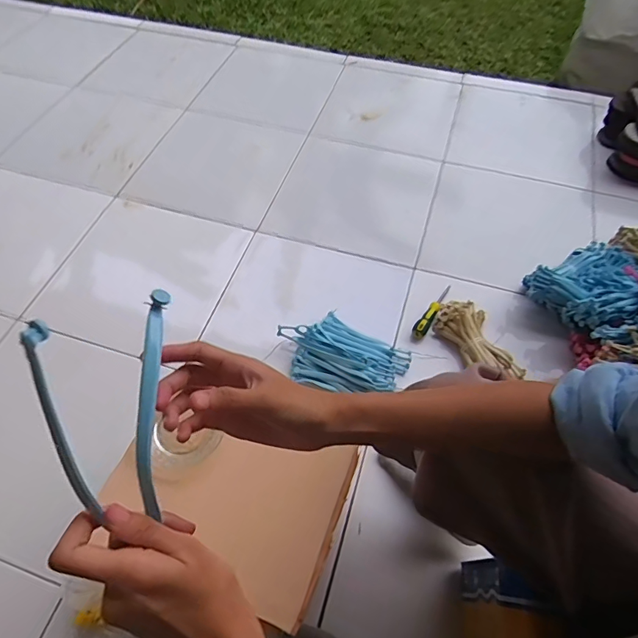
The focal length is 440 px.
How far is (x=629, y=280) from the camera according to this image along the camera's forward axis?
82.4cm

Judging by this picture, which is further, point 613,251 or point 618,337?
point 613,251

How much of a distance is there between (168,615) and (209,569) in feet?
0.101

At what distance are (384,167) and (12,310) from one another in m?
1.161

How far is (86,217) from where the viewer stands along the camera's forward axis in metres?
1.152

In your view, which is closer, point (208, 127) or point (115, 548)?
point (115, 548)

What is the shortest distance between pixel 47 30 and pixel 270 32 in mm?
864

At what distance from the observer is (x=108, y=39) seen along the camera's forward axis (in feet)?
5.047

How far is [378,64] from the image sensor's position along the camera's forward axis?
4.538ft

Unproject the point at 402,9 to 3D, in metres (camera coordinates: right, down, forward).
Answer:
(0.399, -1.482, 2.102)

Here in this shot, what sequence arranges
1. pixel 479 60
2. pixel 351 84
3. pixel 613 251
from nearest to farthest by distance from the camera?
pixel 613 251
pixel 351 84
pixel 479 60

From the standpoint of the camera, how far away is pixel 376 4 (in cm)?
209.5

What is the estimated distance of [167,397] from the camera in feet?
1.049

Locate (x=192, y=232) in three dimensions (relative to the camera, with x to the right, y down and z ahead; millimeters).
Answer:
(-308, -212, 1069)

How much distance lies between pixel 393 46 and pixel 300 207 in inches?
32.49

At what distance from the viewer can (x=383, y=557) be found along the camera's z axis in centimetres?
72.6

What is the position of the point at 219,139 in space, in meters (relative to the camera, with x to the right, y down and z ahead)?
(-0.305, -0.553, 1.352)

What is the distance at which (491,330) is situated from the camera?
1.050m

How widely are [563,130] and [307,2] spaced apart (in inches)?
59.29

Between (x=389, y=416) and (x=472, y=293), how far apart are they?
0.723 m

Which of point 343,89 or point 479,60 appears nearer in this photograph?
point 343,89

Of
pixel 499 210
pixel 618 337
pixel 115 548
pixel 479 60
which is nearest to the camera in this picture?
pixel 115 548

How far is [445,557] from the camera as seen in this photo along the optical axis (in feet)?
2.314
